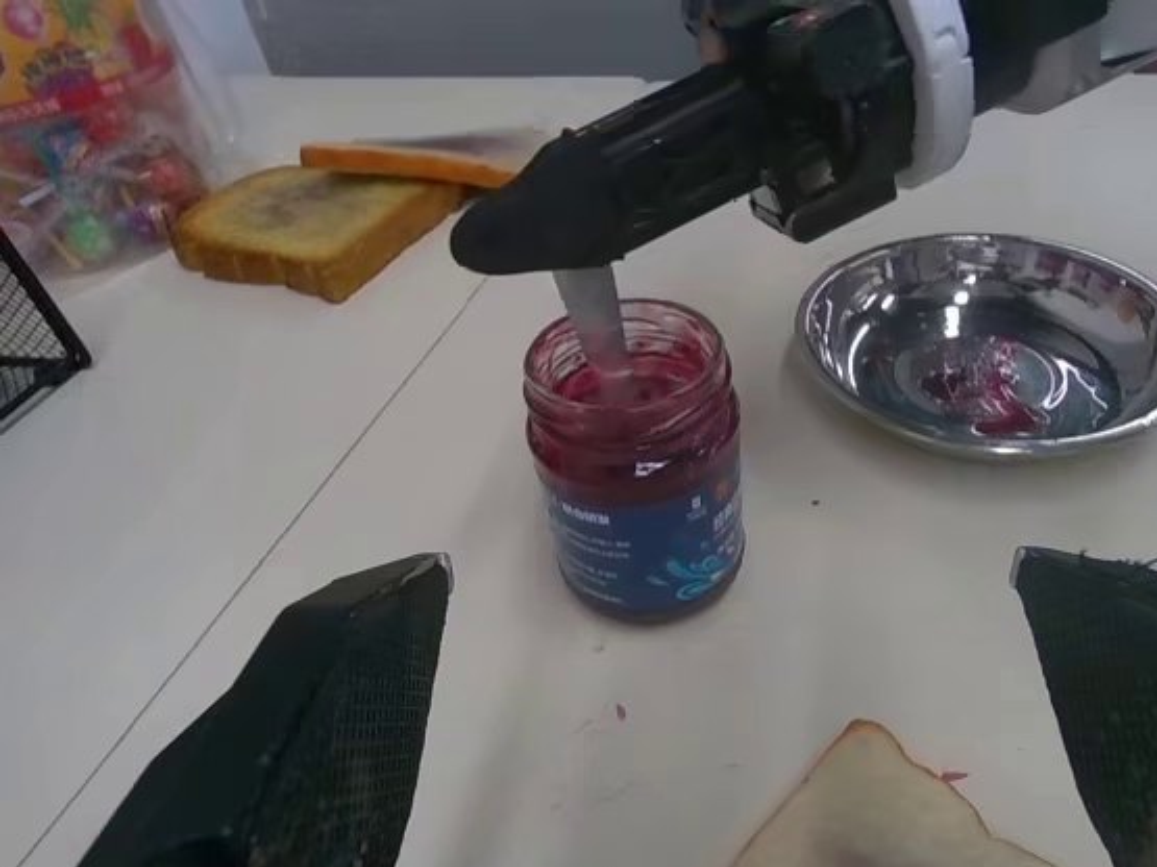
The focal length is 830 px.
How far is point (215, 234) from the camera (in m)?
0.42
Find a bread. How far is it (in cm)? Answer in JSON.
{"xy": [307, 230], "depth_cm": 41.6}
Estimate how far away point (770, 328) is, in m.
0.35
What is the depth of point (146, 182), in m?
0.44
